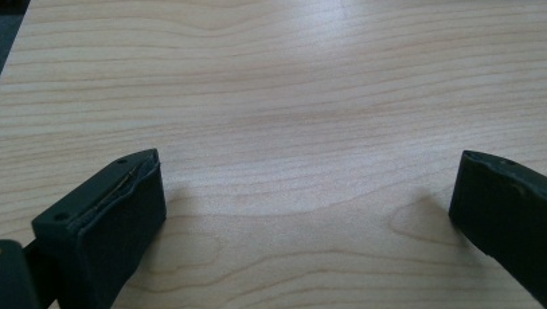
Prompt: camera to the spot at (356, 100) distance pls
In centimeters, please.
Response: 12.0 centimeters.

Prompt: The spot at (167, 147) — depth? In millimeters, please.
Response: 112 millimeters.

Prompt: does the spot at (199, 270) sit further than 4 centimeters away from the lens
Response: Yes.

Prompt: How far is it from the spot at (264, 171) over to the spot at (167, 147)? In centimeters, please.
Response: 3.9 centimeters.

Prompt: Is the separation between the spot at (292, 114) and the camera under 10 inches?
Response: Yes.

